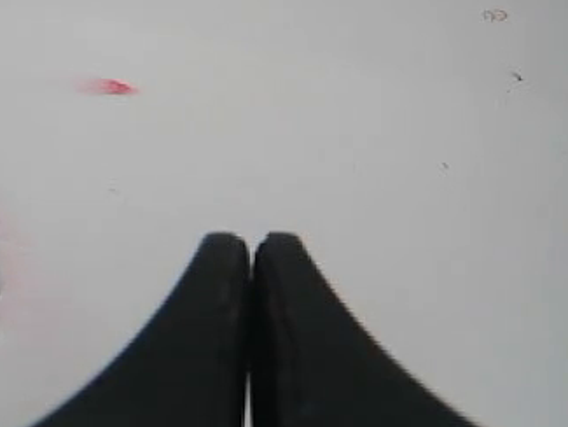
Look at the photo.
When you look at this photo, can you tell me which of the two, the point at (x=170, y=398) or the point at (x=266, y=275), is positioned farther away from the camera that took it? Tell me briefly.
The point at (x=266, y=275) is further away.
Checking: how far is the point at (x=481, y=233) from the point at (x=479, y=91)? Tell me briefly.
The distance is about 117 mm.
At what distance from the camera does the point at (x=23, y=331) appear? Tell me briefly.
Its depth is about 305 mm.
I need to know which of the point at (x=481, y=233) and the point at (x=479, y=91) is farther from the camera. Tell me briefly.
I think the point at (x=479, y=91).
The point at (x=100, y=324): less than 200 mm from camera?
no
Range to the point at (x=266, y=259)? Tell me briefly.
Around 109 mm.
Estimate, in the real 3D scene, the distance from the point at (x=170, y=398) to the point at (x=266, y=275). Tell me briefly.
It comes to 29 mm.
